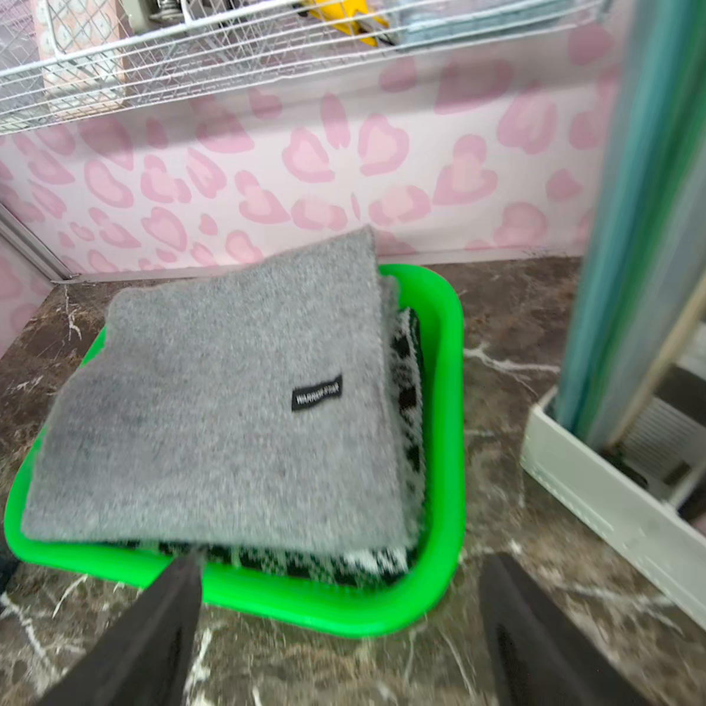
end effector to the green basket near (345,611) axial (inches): 3.0
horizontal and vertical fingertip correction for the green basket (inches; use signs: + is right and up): [0.2, -5.2]
